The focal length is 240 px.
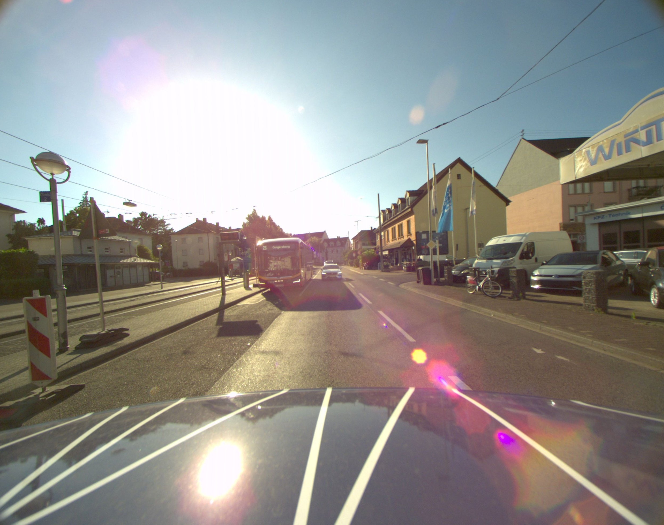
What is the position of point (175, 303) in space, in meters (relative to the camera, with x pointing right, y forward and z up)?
(-7.91, 12.21, -2.09)

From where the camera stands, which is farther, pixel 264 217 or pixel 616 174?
pixel 264 217

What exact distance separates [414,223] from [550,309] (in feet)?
75.2

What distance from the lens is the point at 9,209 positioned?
30.5 metres

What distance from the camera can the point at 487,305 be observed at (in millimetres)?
8225

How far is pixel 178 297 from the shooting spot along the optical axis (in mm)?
14208

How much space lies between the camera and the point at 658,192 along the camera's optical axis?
29834 mm

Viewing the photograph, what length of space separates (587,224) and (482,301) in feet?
49.3

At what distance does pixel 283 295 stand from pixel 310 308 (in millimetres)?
4423

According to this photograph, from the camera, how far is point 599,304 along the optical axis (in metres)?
7.21

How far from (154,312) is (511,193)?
4572cm

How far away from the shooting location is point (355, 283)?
1867 centimetres

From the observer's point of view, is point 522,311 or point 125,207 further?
point 125,207

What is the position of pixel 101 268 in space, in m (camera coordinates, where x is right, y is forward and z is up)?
(-23.88, 25.01, -0.59)

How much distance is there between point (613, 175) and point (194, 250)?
2600 inches

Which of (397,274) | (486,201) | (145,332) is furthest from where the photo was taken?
(486,201)

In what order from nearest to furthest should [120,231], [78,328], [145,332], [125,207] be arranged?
[145,332], [78,328], [125,207], [120,231]

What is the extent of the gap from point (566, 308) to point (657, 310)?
1.62m

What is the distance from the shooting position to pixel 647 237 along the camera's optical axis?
17.2 m

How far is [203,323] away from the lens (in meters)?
7.50

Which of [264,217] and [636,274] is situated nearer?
[636,274]

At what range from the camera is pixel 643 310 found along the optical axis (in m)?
6.34

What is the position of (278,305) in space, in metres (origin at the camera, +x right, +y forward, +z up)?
(-2.23, 10.06, -1.80)
